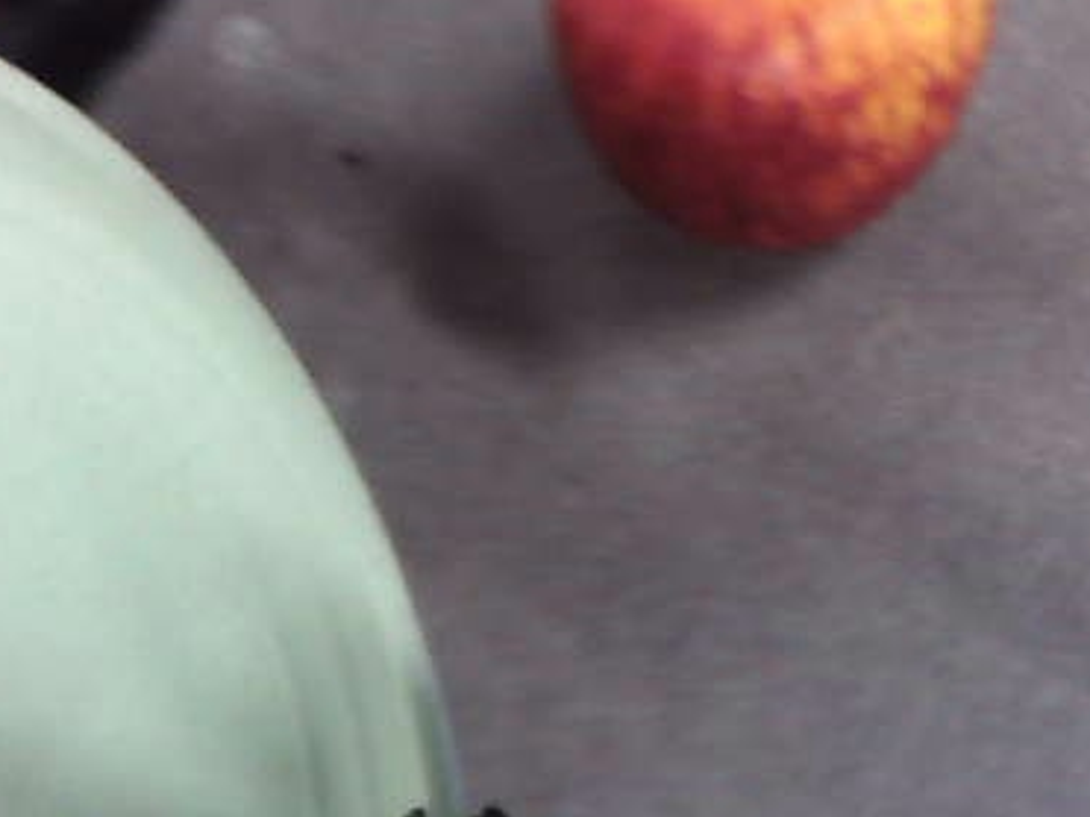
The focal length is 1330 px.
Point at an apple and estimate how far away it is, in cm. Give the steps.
Location: (768, 39)
Edges: (562, 63), (982, 63)
Apparent size = 982 - 562 = 420 px
Real size ≈ 6.9 cm
Depth = focal length · real size / apparent size = 1330 · 6.9 / 420 = 21.9 cm
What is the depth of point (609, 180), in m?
0.289
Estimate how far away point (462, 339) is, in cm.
29.3
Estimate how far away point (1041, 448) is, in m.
0.249
